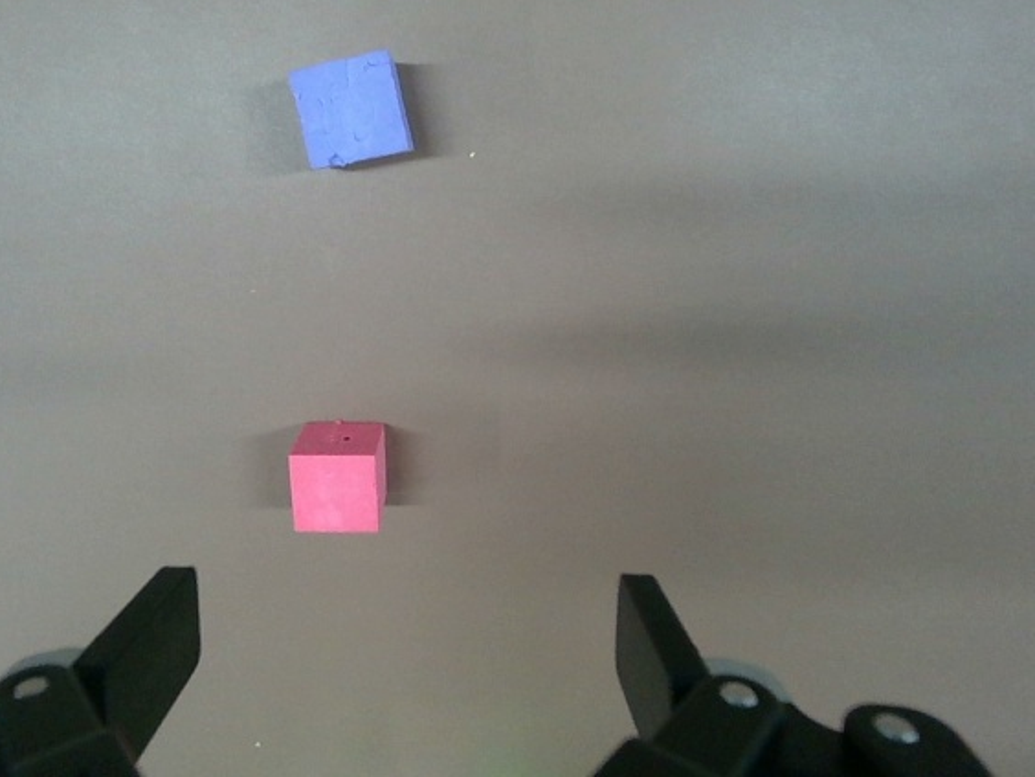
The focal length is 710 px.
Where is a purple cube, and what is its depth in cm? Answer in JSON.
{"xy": [347, 98], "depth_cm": 42.5}
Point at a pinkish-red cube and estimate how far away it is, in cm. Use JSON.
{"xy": [340, 456], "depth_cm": 48.6}
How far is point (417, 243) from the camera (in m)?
0.506
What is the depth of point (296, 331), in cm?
52.3
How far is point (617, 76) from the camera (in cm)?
47.6
